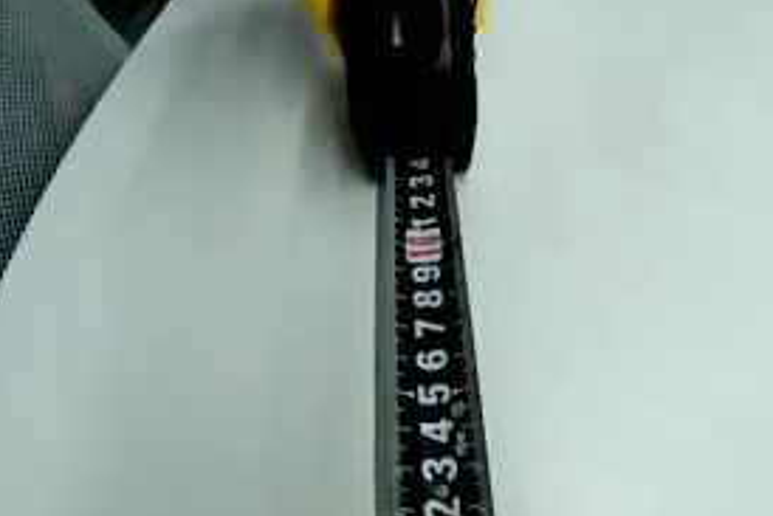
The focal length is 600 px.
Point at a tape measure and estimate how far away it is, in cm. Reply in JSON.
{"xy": [435, 511], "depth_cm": 12.0}
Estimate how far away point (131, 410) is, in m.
0.153
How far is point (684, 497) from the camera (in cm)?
13.2
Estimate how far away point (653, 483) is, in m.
0.135
